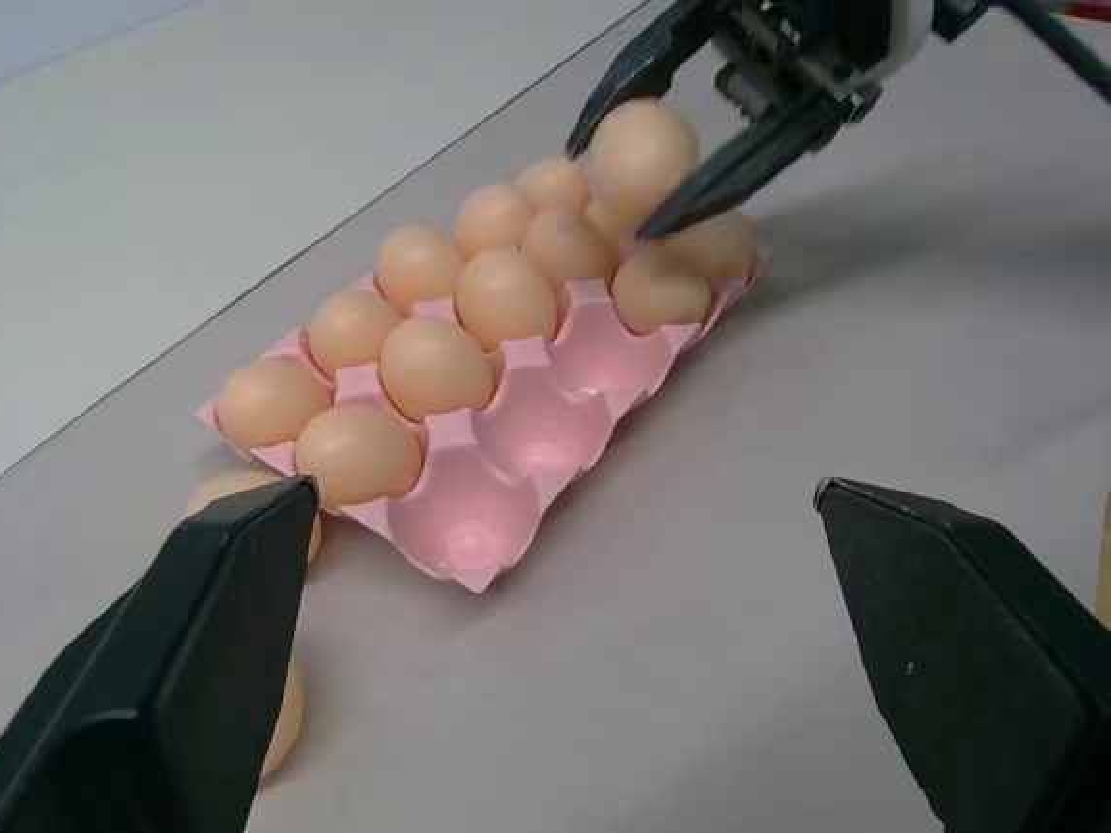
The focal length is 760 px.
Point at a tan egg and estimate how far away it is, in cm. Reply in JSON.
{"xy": [421, 260], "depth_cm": 31.3}
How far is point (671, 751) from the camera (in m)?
0.217
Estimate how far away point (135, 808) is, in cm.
6.2
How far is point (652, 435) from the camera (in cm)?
30.3
